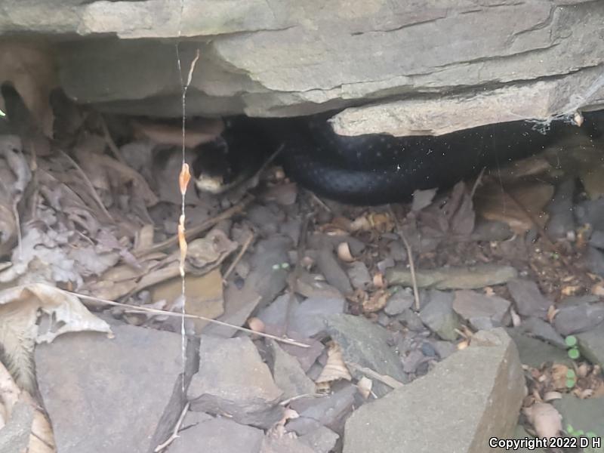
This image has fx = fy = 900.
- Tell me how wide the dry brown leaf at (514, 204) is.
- 0.05 meters
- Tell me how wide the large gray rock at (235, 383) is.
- 0.08 meters
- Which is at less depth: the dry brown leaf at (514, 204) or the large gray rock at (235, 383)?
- the large gray rock
